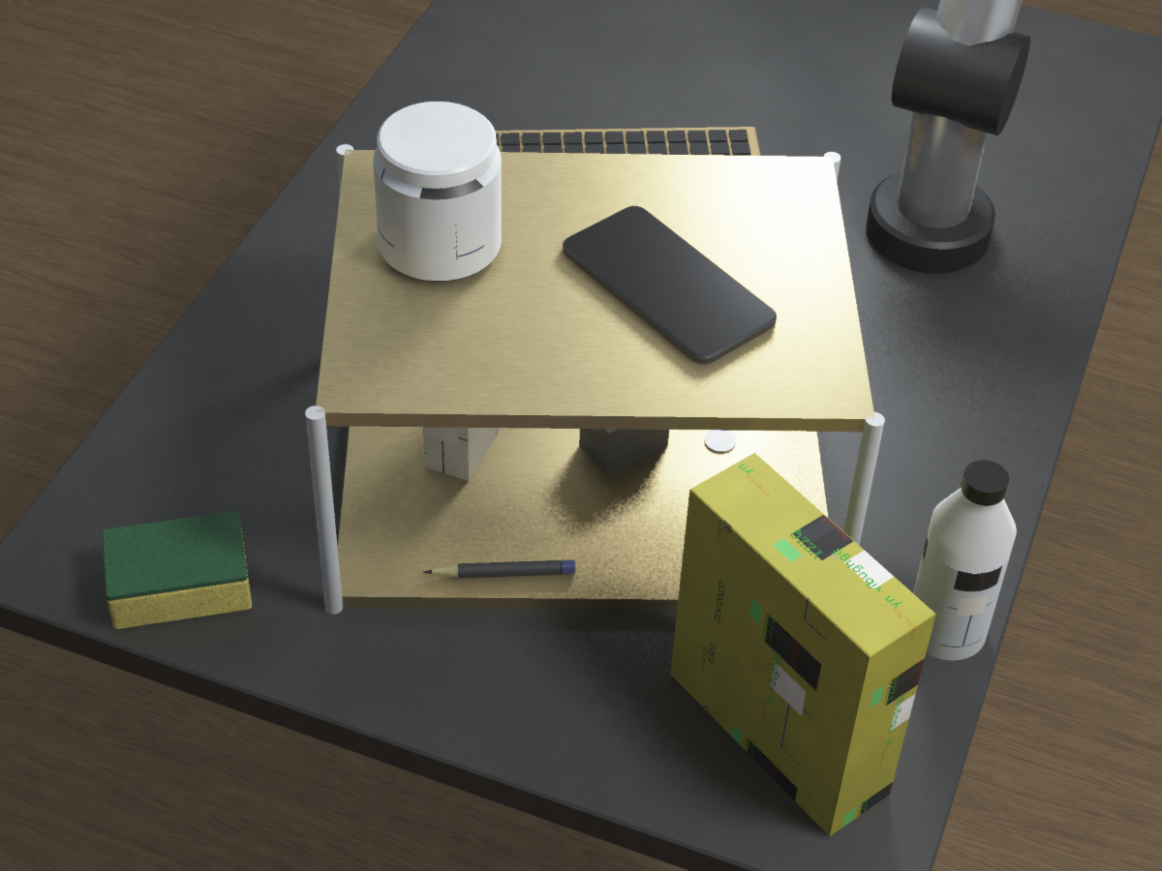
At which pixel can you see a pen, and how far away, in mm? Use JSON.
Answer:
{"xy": [507, 569], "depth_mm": 1424}

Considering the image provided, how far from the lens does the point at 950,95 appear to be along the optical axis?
1.58m

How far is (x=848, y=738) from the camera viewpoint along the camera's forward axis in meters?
1.22

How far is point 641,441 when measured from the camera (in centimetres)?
150.3

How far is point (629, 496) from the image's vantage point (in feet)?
4.89

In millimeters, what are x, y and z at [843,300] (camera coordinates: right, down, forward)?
(184, -94, 1368)

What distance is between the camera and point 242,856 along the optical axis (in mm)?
2146

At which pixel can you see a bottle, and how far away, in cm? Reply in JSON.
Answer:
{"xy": [966, 560], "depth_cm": 132.7}

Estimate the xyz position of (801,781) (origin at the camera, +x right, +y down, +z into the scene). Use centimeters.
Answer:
(14.6, 22.9, 129.8)

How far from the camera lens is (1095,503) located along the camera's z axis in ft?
8.36

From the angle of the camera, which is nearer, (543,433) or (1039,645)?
(543,433)

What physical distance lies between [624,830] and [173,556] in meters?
0.38

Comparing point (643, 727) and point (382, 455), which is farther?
point (382, 455)

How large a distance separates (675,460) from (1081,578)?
1.10m

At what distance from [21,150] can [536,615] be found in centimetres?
185.5

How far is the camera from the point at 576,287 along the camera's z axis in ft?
4.49

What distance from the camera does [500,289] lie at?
136.5 centimetres

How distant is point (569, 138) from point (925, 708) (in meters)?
0.67

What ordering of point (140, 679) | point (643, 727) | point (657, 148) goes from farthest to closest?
point (140, 679)
point (657, 148)
point (643, 727)
